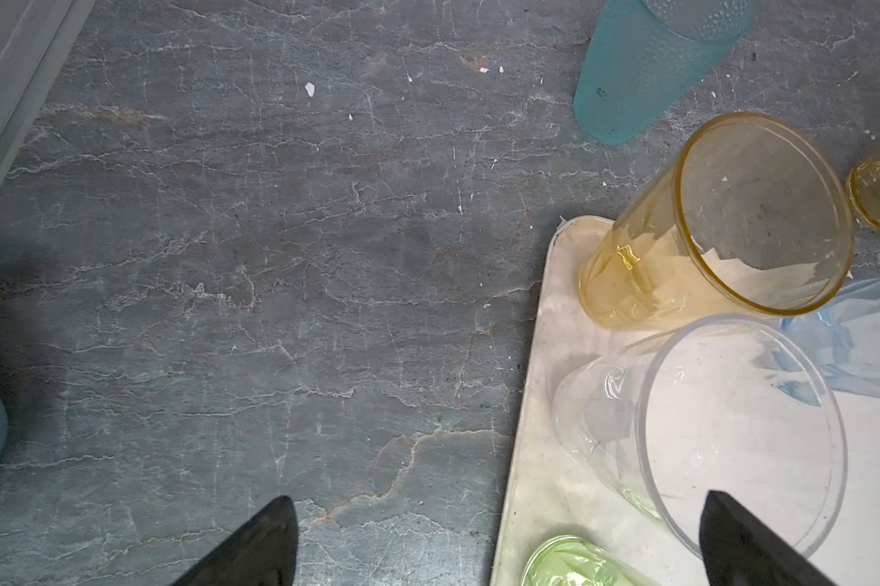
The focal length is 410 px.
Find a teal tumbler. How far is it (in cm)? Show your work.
Position in the image: (632, 59)
Edges: (600, 14), (714, 65)
Apparent span = √((714 - 600)² + (65 - 14)²) = 125 px
Actual span ≈ 7.3 cm
Depth = focal length × actual span / apparent span = 410 × 7.3 / 125 = 23.9 cm
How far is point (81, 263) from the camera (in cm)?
24.5
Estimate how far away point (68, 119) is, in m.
0.260
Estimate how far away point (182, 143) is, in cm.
27.0
